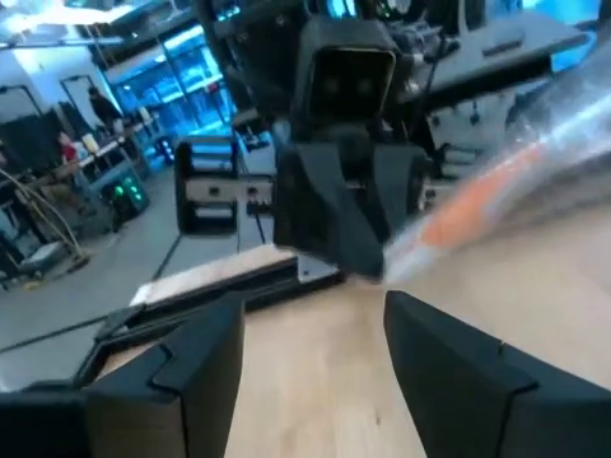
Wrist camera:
Need depth of the spot at pixel (273, 83) from the camera. -> approx. 26.7 cm
Tell which is farther away: the spot at pixel (290, 279) or the spot at pixel (239, 174). -> the spot at pixel (290, 279)
Seen from the camera, which is farther off, the spot at pixel (172, 247) or the spot at pixel (228, 33)? -> the spot at pixel (172, 247)
Depth of the spot at pixel (575, 204) from the viewer? -> approx. 46.4 cm
depth of the spot at pixel (311, 340) -> approx. 41.8 cm
need distance the spot at pixel (228, 33) to the spot at pixel (239, 174) -> approx. 10.2 cm
